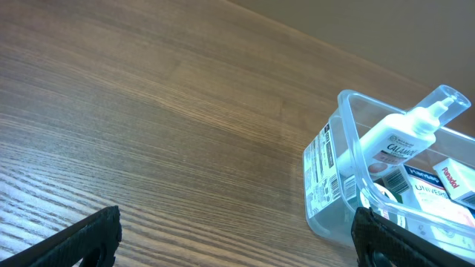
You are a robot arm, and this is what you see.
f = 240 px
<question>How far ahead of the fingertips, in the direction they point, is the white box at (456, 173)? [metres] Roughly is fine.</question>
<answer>About 0.16 m.</answer>
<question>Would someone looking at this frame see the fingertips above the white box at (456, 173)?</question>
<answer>No.</answer>
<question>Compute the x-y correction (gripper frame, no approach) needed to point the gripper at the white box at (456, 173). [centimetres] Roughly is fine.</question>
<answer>Go 25 cm right and 9 cm down.</answer>
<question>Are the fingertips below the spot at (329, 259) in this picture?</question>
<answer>No.</answer>
